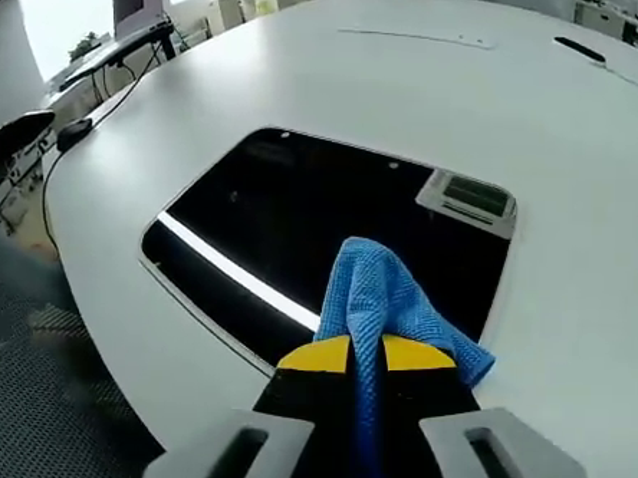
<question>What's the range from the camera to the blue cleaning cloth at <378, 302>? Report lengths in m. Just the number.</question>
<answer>0.113</answer>
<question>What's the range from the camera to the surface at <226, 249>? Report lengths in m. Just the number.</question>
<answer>0.180</answer>
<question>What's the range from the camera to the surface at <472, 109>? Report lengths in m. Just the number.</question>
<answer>0.234</answer>
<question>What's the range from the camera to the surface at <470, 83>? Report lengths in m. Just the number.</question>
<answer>0.266</answer>
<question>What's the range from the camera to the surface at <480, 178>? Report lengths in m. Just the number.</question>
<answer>0.180</answer>
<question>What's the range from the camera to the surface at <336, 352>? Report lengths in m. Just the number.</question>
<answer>0.095</answer>
